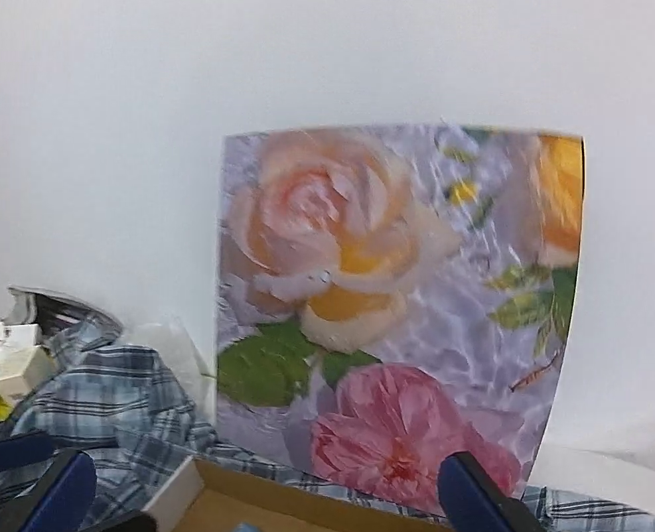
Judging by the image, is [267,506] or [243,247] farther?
[243,247]

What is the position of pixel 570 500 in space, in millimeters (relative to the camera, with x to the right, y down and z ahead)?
(209, 175, 250)

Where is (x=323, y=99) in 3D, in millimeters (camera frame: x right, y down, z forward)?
(1, -148, 341)

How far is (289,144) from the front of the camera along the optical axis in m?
0.331

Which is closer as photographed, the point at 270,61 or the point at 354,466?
the point at 354,466

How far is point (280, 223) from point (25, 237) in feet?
1.804

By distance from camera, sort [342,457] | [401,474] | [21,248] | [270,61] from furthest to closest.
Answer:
[21,248]
[270,61]
[342,457]
[401,474]

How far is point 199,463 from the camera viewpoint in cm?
28.8

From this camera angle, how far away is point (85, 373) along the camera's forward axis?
1.179ft

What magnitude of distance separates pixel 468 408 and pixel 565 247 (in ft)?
0.439

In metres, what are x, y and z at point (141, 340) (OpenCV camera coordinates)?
(-0.232, 0.090, 0.468)

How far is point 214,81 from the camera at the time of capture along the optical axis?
37.1 centimetres

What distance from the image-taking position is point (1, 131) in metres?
0.527

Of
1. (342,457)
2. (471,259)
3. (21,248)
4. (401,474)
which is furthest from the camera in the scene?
(21,248)

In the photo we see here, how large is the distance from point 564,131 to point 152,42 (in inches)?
16.25

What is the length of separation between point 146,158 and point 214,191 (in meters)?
0.105

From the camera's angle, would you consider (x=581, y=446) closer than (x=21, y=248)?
Yes

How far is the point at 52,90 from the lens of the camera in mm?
453

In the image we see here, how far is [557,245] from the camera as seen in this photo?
0.245 m

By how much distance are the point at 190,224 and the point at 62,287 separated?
33.0 centimetres

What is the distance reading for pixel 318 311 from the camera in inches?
12.73

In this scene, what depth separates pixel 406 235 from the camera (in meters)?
0.291

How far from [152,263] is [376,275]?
308 millimetres
